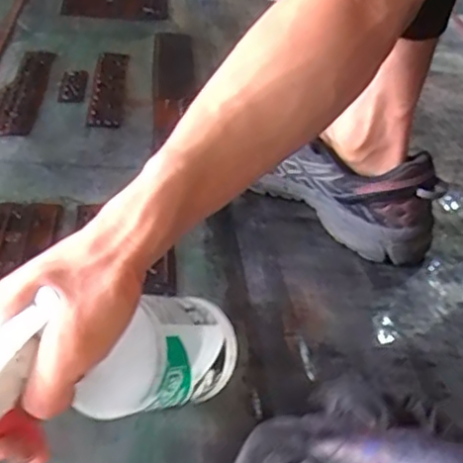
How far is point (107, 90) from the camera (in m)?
0.880
